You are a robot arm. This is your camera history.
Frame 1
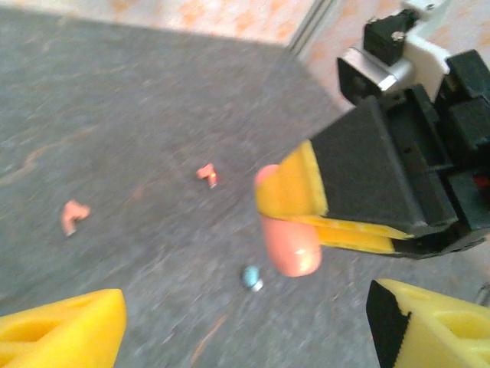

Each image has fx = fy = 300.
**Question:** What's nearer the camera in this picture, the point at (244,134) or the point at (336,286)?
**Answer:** the point at (336,286)

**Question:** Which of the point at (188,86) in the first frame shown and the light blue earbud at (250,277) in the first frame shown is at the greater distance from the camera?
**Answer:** the point at (188,86) in the first frame shown

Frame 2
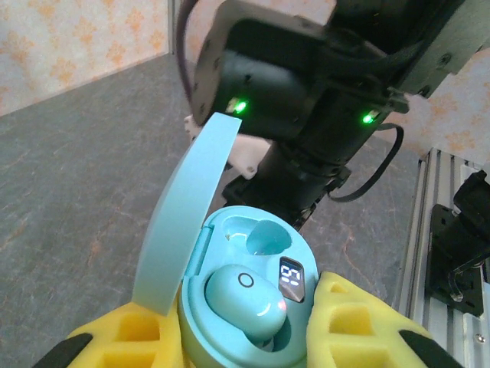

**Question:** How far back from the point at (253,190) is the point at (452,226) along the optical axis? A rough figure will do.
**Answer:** 8 in

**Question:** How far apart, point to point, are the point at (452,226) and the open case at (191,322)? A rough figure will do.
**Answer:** 19 in

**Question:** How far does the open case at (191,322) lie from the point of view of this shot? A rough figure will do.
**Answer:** 3 in

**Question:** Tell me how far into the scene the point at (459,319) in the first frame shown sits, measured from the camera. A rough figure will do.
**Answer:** 3 in

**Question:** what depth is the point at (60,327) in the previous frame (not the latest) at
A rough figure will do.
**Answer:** 3 in

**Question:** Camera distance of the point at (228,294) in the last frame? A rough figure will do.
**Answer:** 3 in

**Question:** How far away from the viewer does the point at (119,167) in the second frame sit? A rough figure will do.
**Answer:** 19 in

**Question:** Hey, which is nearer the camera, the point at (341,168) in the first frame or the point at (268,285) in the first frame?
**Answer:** the point at (341,168) in the first frame

